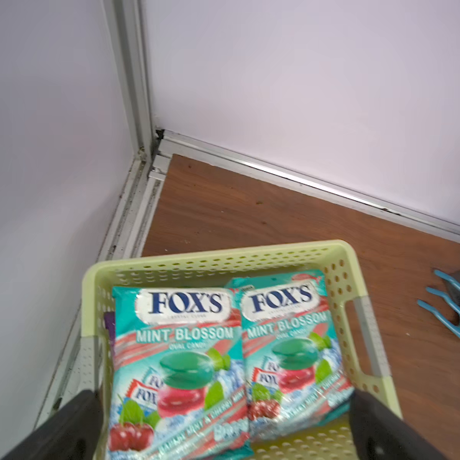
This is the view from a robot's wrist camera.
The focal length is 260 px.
### Is the arm lined up on the pale yellow-green basket at [212, 255], give or take 1.3 inches? Answer yes or no.
no

### Quick check: fingertips to the pale yellow-green basket at [212, 255], along the approach axis, how far? Give it in inches. No need to be exact. Write numbers in words.
seven inches

